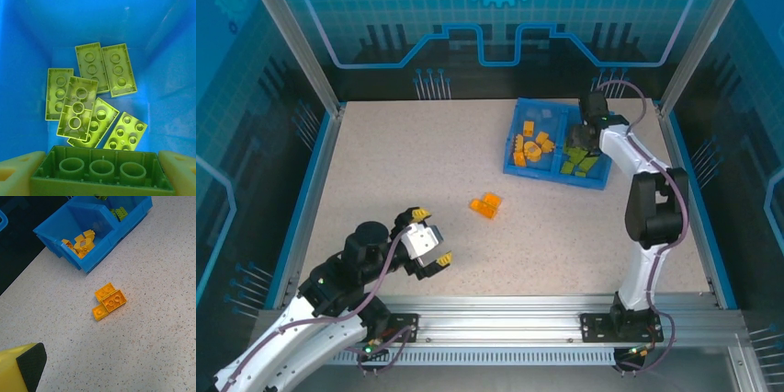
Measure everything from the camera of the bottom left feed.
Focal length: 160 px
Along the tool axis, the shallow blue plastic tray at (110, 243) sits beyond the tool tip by 39.6 cm.
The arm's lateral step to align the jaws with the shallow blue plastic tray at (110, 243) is 3.2 cm left.
